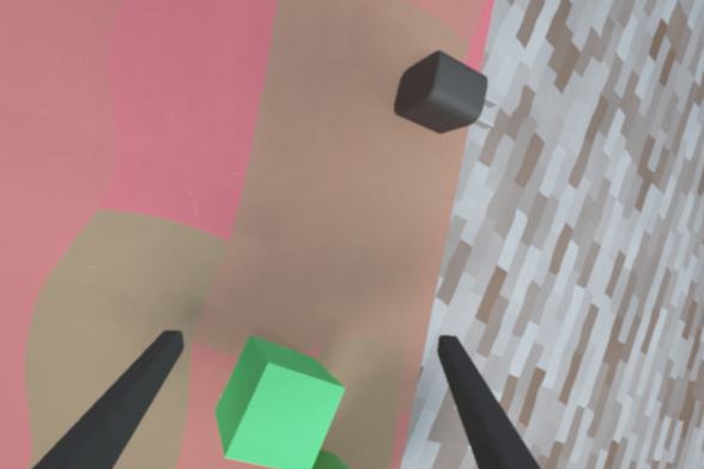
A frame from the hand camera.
With respect to the gripper, is the block located on the left or on the right? Reply in plain English. -> Confirmed: left.
How much do I need to move up or down, in my own frame, to center the gripper on the block? Roughly is fine. Reply in plain English. -> Just 0.02 m down.
Determine the displacement, expressed in the gripper frame, that brings the fingertips to the charger. Roughly is fine. Reply in plain English. -> 0.06 m to the right, 0.10 m up and 0.06 m forward, gripper frame.
how much do i slide the jaws over and up or down so they're lined up on the spot at pixel (411, 73)
Roughly is fine. Reply in plain English. -> 0.05 m to the right and 0.11 m up, then it's aligned.
Is the spot at pixel (660, 267) left or right of the robot hand? Reply in plain English. -> Right, that's it.
What's the along-axis gap between the gripper tips and the spot at pixel (660, 267)? Roughly is fine. Reply in plain English. -> Estimated 0.17 m.
What forward advance puts the fingertips level with the spot at pixel (411, 73)? Roughly is fine. Reply in plain English. -> Estimated 0.09 m.
